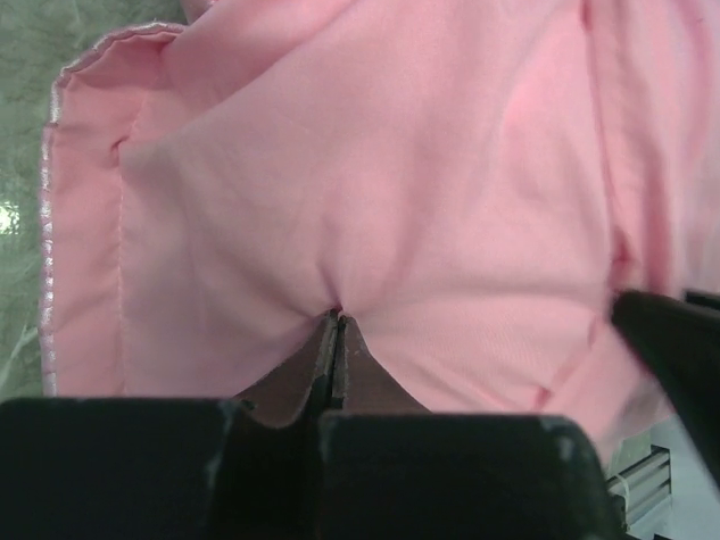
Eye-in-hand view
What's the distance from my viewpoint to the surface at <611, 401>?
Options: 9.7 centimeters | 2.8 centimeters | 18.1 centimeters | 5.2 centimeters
18.1 centimeters
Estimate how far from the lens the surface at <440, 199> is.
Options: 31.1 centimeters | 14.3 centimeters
14.3 centimeters
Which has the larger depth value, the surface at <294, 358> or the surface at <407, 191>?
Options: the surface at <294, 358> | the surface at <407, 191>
the surface at <407, 191>
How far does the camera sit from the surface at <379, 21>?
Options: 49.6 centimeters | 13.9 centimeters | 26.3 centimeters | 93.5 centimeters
13.9 centimeters
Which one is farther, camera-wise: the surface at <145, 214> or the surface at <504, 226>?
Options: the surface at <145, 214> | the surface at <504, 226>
the surface at <145, 214>
